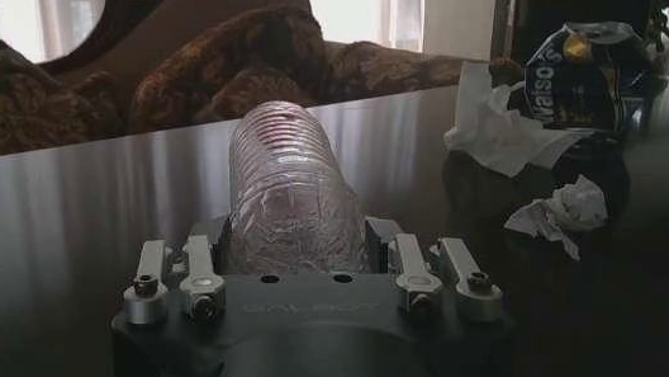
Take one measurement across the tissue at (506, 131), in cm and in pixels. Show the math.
Physical size ≈ 8.7 cm
Edges: (456, 100), (556, 162)
Size in the image = sqrt((556 - 456)^2 + (162 - 100)^2) = 118 px
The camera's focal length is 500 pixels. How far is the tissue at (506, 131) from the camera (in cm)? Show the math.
Distance from the camera = focal length * physical size / size in the image = 500 * 8.7 / 118 = 36.9 cm
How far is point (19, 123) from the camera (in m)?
1.174
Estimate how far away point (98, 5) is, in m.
2.103
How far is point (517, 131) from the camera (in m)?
0.367
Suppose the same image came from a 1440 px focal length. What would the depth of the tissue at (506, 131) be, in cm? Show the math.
Distance from the camera = focal length * physical size / size in the image = 1440 * 8.7 / 118 = 106.2 cm
